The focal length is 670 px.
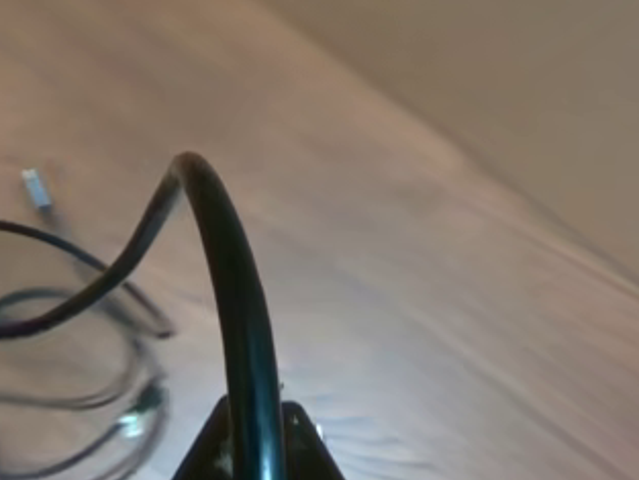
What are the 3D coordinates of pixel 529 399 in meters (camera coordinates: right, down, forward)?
(0.176, 0.133, 0.583)

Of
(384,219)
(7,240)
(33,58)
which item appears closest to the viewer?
(7,240)

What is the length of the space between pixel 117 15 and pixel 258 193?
19.8 centimetres

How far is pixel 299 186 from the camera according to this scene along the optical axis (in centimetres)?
56.5

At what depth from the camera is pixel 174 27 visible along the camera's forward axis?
56.5 cm

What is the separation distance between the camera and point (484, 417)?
1.854 feet

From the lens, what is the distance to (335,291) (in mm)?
551

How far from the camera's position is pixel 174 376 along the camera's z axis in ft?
1.609

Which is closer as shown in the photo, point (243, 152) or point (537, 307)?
point (243, 152)

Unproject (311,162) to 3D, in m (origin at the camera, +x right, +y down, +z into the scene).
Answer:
(-0.008, -0.068, 0.575)

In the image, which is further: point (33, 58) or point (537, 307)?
point (537, 307)

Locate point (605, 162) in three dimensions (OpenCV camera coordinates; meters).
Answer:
(0.232, -0.064, 0.555)

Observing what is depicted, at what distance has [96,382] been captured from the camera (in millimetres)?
471

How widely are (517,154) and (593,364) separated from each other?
19.8 centimetres

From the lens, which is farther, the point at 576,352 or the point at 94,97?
the point at 576,352

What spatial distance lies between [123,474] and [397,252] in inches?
10.99

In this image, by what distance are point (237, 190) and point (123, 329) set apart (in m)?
0.144

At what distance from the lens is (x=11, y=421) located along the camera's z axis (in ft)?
1.465

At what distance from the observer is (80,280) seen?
485mm

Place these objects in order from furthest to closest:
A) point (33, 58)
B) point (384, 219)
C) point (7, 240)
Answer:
point (384, 219) > point (33, 58) > point (7, 240)

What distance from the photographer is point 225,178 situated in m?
0.544

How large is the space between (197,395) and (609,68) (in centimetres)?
38.0

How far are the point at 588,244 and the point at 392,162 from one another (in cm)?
20.6
